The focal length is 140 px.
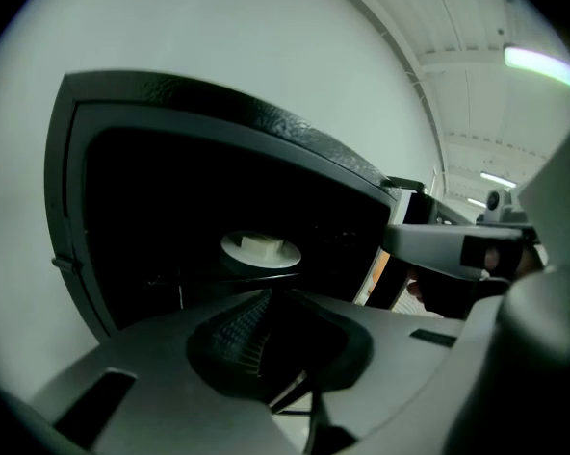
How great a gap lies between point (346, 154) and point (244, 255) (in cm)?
19.5

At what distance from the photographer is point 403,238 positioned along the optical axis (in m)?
0.082

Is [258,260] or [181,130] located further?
[258,260]

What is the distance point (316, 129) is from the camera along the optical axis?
0.081m

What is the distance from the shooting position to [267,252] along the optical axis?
0.776 feet

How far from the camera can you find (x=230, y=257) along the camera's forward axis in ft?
0.682

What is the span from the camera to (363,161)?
0.116 meters

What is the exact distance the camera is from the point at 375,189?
0.143m

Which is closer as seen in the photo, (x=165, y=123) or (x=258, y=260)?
(x=165, y=123)

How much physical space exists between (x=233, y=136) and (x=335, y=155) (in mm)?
73

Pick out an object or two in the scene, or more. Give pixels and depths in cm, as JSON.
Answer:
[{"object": "small white round plate", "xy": [288, 256], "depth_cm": 26.1}]

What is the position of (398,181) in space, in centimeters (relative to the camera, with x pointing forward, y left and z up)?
(17.6, -16.5, 6.5)

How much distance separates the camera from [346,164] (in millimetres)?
106

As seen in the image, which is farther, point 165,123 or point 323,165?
point 323,165

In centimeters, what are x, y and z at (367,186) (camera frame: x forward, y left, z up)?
(13.3, -8.4, 4.1)

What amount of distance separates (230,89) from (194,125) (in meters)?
0.026

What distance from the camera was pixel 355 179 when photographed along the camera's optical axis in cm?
11.9
